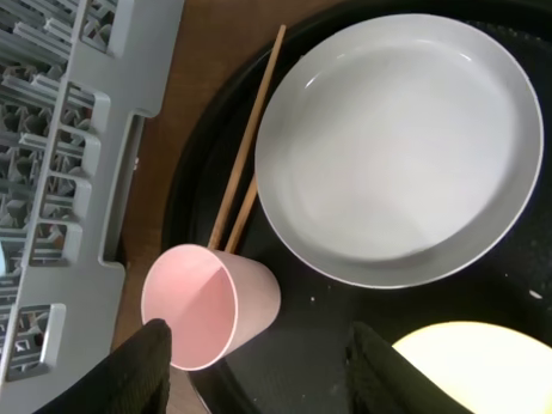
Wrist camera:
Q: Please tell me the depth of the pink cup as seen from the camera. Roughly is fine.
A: 29 centimeters
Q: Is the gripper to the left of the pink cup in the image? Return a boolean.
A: False
